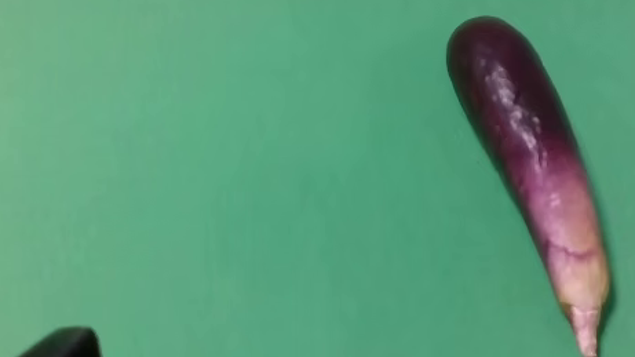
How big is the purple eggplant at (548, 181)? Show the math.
Actual span ≈ 12.4 cm
Opposite edges: (471, 20), (605, 299)
Apparent span = √((605 − 471)² + (299 − 20)²) = 310 px
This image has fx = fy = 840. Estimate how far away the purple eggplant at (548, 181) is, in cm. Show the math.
Depth = focal length × actual span ÷ apparent span = 840 × 12.4 ÷ 310 = 33.6 cm
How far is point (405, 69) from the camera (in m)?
0.393
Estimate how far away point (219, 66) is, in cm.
39.7
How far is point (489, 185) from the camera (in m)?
0.356
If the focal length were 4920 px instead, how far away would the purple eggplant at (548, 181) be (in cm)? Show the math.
Depth = focal length × actual span ÷ apparent span = 4920 × 12.4 ÷ 310 = 196.8 cm
